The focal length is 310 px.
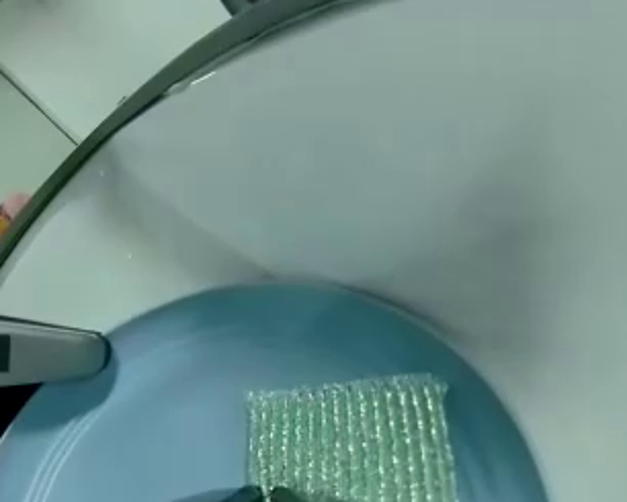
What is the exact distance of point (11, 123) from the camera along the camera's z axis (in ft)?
8.669

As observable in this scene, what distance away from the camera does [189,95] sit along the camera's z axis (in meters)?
0.142

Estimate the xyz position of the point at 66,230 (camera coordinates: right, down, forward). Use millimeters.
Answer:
(-195, -28, 208)

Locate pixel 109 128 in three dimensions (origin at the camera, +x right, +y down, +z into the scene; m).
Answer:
(-0.135, -0.093, 0.189)

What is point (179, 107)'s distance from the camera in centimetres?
15.1

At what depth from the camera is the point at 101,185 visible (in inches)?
8.37

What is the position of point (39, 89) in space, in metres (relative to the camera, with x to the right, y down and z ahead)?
(-3.029, -2.162, 2.795)

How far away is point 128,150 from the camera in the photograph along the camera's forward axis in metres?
0.190

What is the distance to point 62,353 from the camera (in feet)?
0.398

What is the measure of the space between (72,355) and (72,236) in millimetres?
123

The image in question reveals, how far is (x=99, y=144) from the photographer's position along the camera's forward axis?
0.207 metres

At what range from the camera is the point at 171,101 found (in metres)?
0.149

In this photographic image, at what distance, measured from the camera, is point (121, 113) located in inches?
6.84
